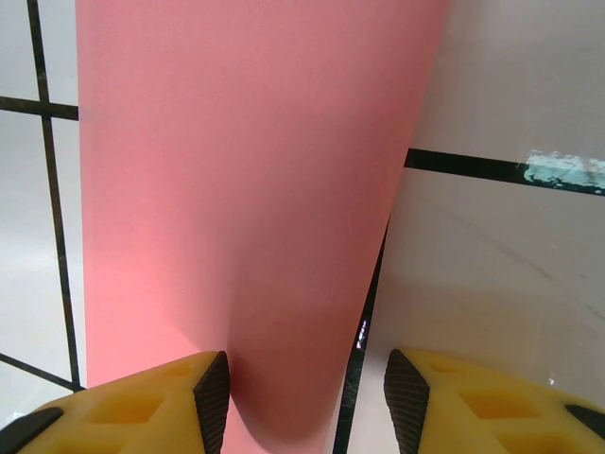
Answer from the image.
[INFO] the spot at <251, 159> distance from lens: 4in.
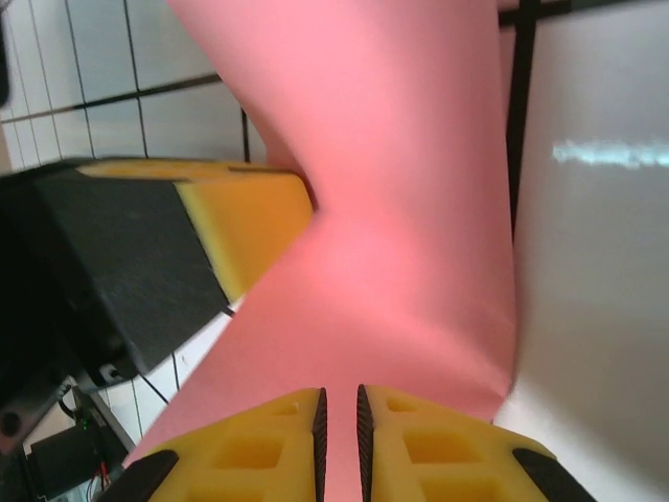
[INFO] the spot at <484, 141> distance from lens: 3in.
